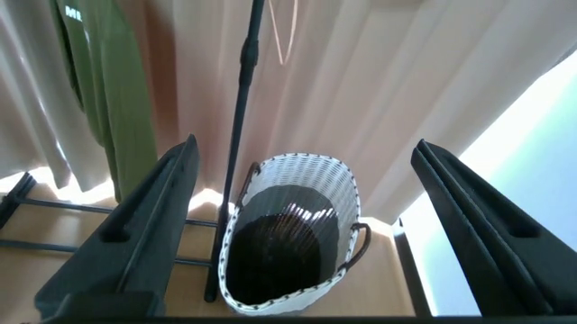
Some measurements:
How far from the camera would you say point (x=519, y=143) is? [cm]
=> 89.8 cm
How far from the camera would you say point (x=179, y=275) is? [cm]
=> 94.2 cm
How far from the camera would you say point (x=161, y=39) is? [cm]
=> 69.9 cm
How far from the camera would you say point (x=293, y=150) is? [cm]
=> 99.8 cm
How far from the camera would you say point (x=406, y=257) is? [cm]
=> 121.2 cm
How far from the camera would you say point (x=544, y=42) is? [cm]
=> 77.4 cm
